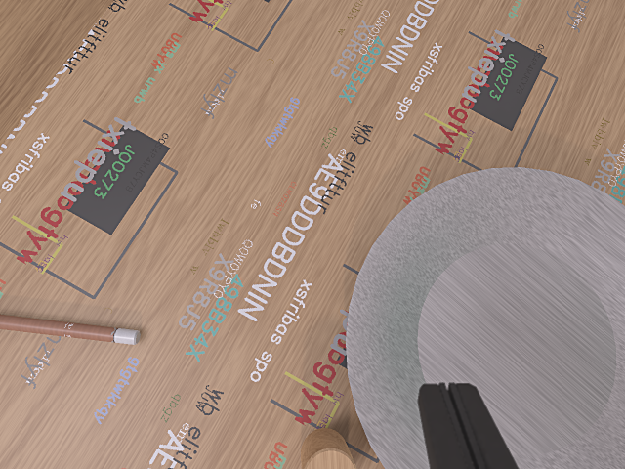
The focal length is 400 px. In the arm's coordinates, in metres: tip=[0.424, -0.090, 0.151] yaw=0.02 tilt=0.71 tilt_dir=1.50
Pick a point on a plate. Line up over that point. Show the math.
Plate: pixel (497, 318)
Spot straight below the gripper: (352, 342)
Error right in the picture ≈ 0.109 m
Error up in the picture ≈ 0.013 m
Picture right, in the arm's axes = (cos(yaw), sin(yaw)) = (cos(0.02), sin(0.02)) = (1.000, 0.020)
Picture up, in the arm's axes = (-sin(yaw), cos(yaw)) = (-0.020, 1.000)
Move = error right × picture right + error up × picture up = 0.109 × (1.000, 0.020) + 0.013 × (-0.020, 1.000) = (0.109, 0.015) m
New position = tip + move = (0.424, -0.090) + (0.109, 0.015) = (0.533, -0.075) m
Distance to move = √(0.109² + 0.015²) = 0.110 m
Lined up before moving (within 0.02 m)? 0.110 ≥ 0.02, so no
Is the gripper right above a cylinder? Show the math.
Cylinder: pixel (325, 450)
Spot straight below the gripper: (352, 342)
Error right in the picture ≈ -0.021 m
Error up in the picture ≈ -0.059 m
Picture right, in the arm's axes = (cos(yaw), sin(yaw)) = (cos(0.02), sin(0.02)) = (1.000, 0.020)
Picture up, in the arm's axes = (-sin(yaw), cos(yaw)) = (-0.020, 1.000)
Move = error right × picture right + error up × picture up = -0.021 × (1.000, 0.020) + (-0.059) × (-0.020, 1.000) = (-0.020, -0.059) m
New position = tip + move = (0.424, -0.090) + (-0.020, -0.059) = (0.404, -0.149) m
Distance to move = √((-0.020)² + (-0.059)²) = 0.062 m
Lined up (within 0.02 m)? 0.062 ≥ 0.02, so no
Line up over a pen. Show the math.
Pen: pixel (69, 329)
Spot straight below the gripper: (352, 342)
Error right in the picture ≈ -0.189 m
Error up in the picture ≈ 0.012 m
Picture right, in the arm's axes = (cos(yaw), sin(yaw)) = (cos(0.02), sin(0.02)) = (1.000, 0.020)
Picture up, in the arm's axes = (-sin(yaw), cos(yaw)) = (-0.020, 1.000)
Move = error right × picture right + error up × picture up = -0.189 × (1.000, 0.020) + 0.012 × (-0.020, 1.000) = (-0.189, 0.008) m
New position = tip + move = (0.424, -0.090) + (-0.189, 0.008) = (0.235, -0.082) m
Distance to move = √((-0.189)² + 0.008²) = 0.189 m
Lined up before moving (within 0.02 m)? 0.189 ≥ 0.02, so no
